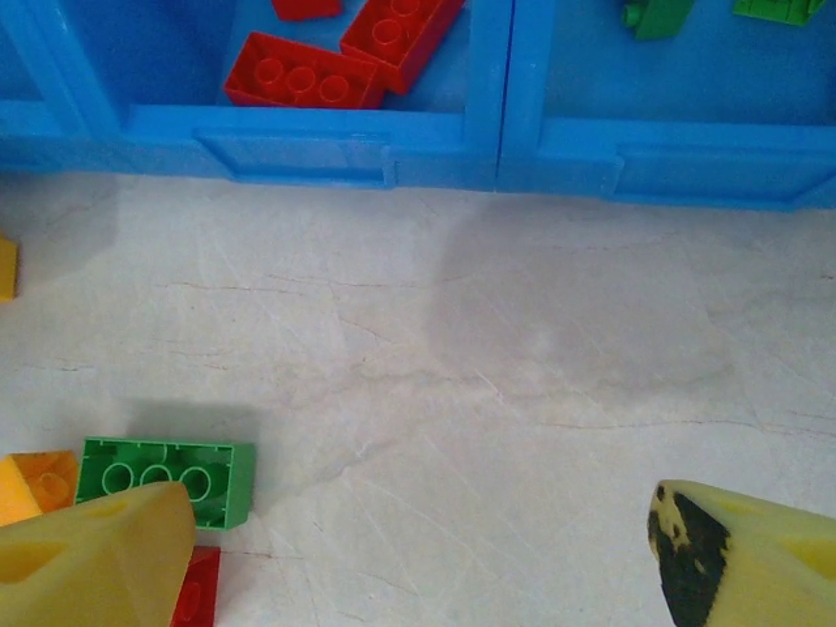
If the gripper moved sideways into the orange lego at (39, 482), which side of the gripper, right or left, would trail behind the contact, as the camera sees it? Right.
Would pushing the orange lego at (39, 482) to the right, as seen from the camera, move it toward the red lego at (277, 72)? Yes.
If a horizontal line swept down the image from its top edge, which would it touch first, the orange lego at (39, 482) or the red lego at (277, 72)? The red lego.
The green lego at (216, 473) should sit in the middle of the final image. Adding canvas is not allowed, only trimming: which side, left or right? Right.
